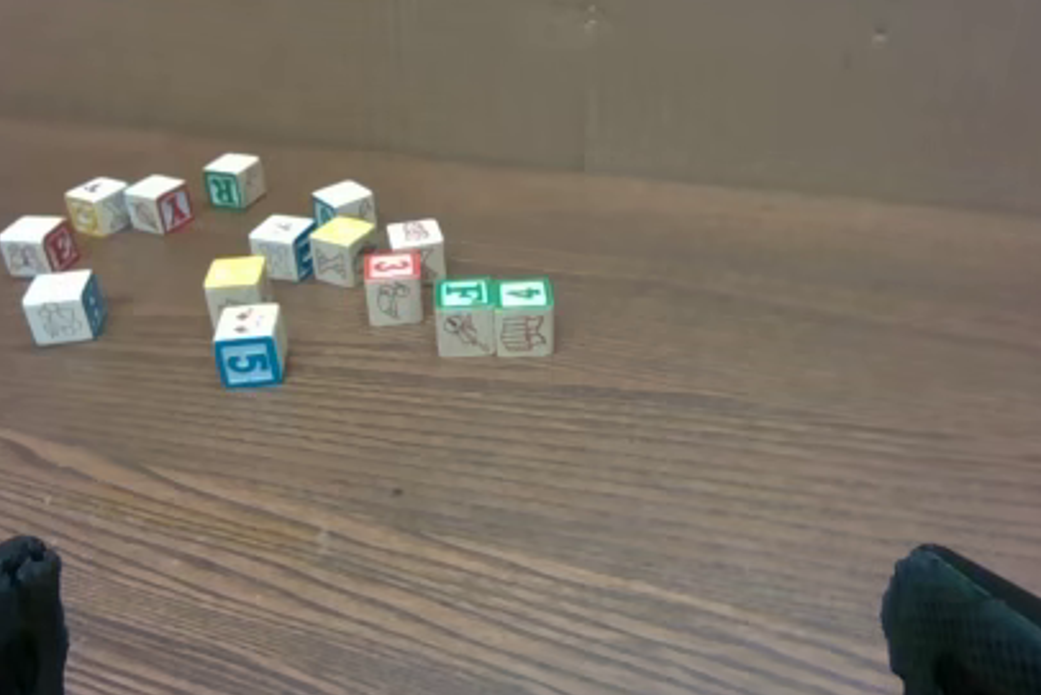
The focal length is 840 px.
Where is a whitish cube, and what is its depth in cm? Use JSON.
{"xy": [278, 242], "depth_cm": 49.8}
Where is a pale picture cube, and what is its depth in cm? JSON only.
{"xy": [249, 344], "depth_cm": 41.1}
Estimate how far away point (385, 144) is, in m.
0.700
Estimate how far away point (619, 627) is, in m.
0.294
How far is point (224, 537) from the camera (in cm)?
33.6
